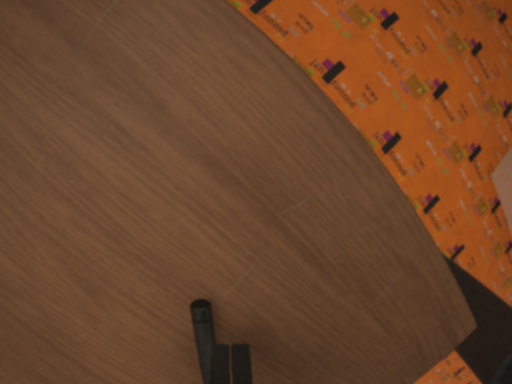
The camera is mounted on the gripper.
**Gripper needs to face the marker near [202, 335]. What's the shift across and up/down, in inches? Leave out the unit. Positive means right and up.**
(-0.6, +0.2)

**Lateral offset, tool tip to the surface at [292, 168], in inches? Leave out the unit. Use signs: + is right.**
+1.2

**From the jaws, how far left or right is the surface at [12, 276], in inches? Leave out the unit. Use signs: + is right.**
-5.4

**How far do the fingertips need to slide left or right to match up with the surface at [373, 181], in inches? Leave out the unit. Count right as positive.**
+3.0

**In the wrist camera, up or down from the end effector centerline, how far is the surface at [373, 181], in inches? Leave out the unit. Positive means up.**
+3.4

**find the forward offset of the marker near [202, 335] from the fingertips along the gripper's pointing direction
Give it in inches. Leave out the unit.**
0.4

